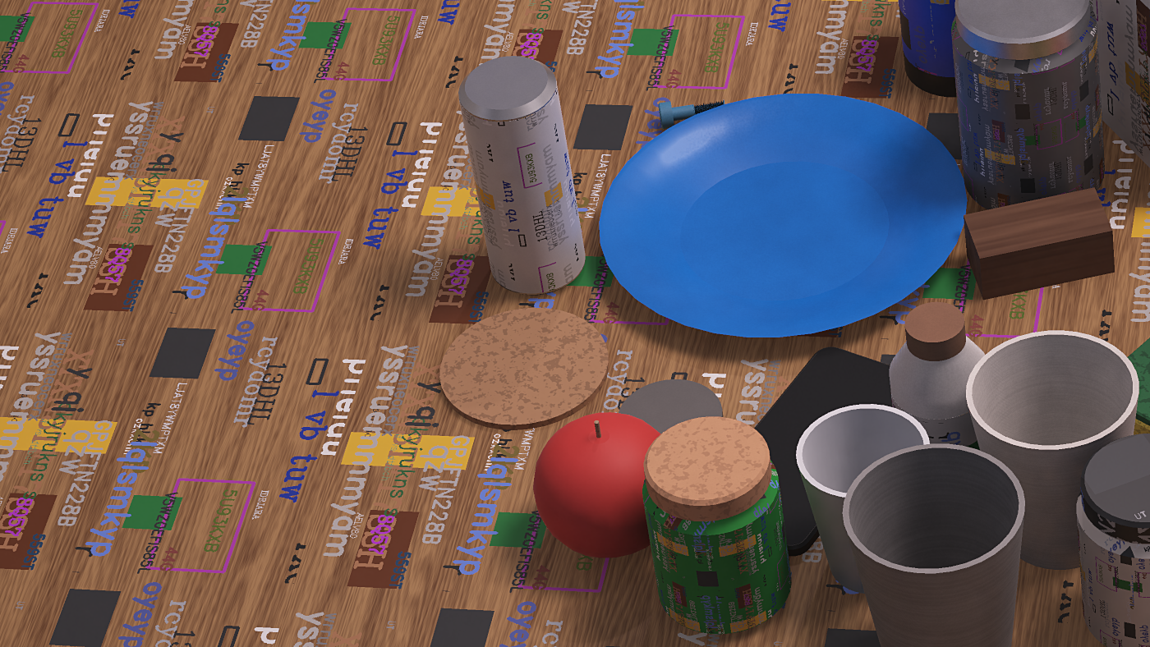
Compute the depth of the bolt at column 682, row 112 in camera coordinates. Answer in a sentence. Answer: The z-distance from the camera to the bolt at column 682, row 112 is 2.41 meters.
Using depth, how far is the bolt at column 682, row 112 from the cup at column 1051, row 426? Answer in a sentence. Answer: Measured in 3D, the distance from the bolt at column 682, row 112 to the cup at column 1051, row 426 is 0.37 meters.
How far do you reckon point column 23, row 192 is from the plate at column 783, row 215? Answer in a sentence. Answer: Taking depth into account, point column 23, row 192 and the plate at column 783, row 215 are 0.45 meters apart.
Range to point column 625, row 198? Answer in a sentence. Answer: Point column 625, row 198 sits 2.36 meters from the camera.
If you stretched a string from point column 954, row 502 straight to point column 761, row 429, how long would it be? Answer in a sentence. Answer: The distance of point column 954, row 502 from point column 761, row 429 is about 0.18 meters.
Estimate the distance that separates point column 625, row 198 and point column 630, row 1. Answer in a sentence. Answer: The direct distance between point column 625, row 198 and point column 630, row 1 works out to 0.20 meters.
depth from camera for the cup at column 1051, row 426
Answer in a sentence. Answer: From the lens, the cup at column 1051, row 426 is about 2.14 meters away.
